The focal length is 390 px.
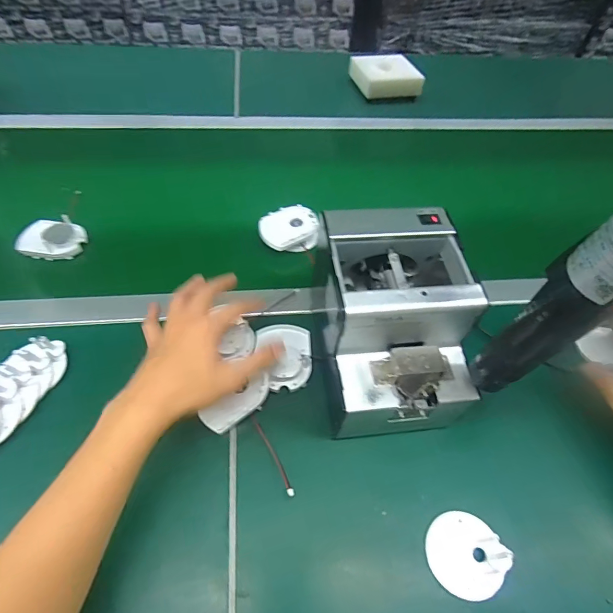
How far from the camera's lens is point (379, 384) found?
0.347m

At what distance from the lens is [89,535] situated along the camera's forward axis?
27.2cm

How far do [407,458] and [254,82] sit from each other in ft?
2.811

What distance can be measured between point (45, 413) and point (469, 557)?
0.424 meters

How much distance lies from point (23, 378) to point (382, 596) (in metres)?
0.471

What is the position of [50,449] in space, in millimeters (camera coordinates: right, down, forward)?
(-254, 142, 391)

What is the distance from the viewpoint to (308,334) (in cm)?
45.1

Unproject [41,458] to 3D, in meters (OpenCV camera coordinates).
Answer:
(-0.258, 0.148, 0.384)

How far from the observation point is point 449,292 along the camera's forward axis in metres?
0.326

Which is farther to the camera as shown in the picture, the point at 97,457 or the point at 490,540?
the point at 490,540

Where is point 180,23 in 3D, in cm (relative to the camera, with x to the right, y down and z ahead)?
(-54.7, -122.6, 170.9)

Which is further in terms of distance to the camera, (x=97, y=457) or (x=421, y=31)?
(x=421, y=31)

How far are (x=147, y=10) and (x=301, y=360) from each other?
1.907 meters

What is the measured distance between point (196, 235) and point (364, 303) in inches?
20.29

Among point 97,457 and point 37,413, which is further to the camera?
point 37,413

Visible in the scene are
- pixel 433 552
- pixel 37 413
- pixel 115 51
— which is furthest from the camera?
pixel 115 51

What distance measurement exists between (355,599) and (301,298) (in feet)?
1.221

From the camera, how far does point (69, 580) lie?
0.263m

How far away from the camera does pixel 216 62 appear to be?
0.954 meters

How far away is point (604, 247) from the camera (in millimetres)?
188

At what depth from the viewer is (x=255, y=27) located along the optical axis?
1.762 metres

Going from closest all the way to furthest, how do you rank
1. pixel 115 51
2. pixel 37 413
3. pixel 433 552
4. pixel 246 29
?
1. pixel 433 552
2. pixel 37 413
3. pixel 115 51
4. pixel 246 29

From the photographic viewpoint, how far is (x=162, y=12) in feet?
5.481
